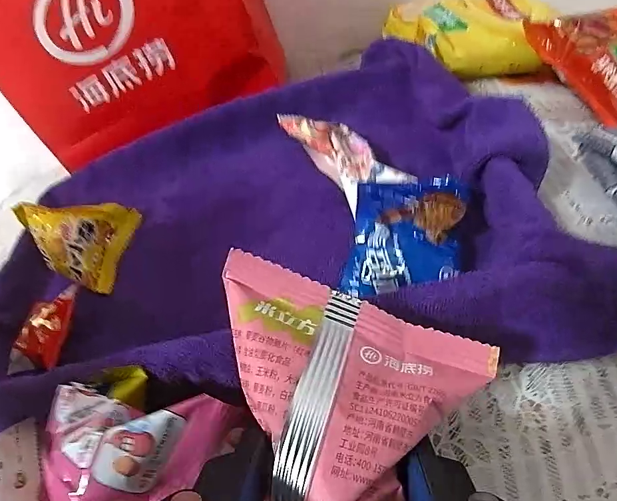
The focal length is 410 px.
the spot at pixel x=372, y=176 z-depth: 20.3 cm.
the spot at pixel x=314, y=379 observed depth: 9.2 cm.
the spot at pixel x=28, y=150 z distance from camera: 44.5 cm.
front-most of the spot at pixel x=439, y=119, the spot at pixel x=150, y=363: The spot at pixel x=150, y=363.
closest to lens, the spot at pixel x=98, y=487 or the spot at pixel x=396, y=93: The spot at pixel x=98, y=487.
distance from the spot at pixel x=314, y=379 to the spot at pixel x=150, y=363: 8.1 cm.
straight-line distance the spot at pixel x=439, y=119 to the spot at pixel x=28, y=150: 50.8 cm.
